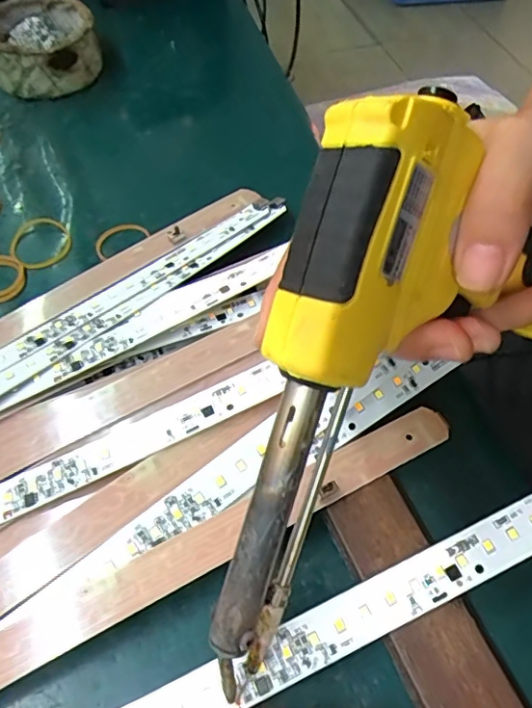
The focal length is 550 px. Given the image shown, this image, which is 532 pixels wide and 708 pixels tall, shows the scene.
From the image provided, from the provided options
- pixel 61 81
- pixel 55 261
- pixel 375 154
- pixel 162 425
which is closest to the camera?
pixel 375 154

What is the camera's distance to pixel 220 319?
26.3 cm

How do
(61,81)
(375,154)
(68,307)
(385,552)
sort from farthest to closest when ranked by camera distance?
1. (61,81)
2. (68,307)
3. (385,552)
4. (375,154)

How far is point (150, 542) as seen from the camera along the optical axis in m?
0.21

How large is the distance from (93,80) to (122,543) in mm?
373

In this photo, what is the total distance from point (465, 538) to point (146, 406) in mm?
135

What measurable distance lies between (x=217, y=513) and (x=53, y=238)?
0.21m

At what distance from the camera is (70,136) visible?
1.259ft

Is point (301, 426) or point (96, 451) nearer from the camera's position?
point (301, 426)

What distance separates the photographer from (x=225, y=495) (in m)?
0.22

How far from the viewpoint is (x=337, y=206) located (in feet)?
0.48

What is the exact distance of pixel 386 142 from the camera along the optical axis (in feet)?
0.46

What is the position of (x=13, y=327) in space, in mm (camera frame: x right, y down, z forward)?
(-126, -14, 278)

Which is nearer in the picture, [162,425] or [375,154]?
[375,154]

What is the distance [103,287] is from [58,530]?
129 millimetres

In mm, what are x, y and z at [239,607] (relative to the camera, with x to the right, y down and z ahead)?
(-8, 74, 164)

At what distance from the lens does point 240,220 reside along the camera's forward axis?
313 mm

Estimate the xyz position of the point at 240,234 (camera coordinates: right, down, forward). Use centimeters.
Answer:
(-1.4, -6.7, 30.4)

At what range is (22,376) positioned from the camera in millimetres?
253

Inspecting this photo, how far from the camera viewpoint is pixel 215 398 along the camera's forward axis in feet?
0.75

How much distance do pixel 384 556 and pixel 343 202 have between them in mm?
132

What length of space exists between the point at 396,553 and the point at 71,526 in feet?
0.40

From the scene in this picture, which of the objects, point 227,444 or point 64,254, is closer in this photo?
point 227,444
